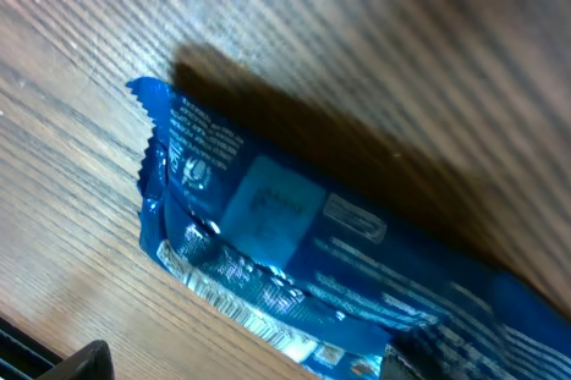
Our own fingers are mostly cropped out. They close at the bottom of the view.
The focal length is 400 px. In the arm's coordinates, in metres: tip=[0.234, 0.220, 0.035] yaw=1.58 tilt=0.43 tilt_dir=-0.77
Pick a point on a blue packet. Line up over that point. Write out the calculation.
Blue packet: pixel (320, 269)
Going straight down, the gripper lands at: (261, 311)
Error right in the picture: about 0.012 m
Error up in the picture: about 0.017 m
Picture right, in the arm's axes = (cos(yaw), sin(yaw)) = (cos(1.58), sin(1.58)) = (-0.009, 1.000)
Picture up, in the arm's axes = (-sin(yaw), cos(yaw)) = (-1.000, -0.009)
Move = error right * picture right + error up * picture up = 0.012 * (-0.009, 1.000) + 0.017 * (-1.000, -0.009) = (-0.017, 0.012) m
Goal = tip + move = (0.234, 0.220) + (-0.017, 0.012) = (0.217, 0.232) m
Distance to move = sqrt((-0.017)^2 + 0.012^2) = 0.021 m
Lined up to begin with (within 0.02 m)? 0.021 >= 0.02, so no
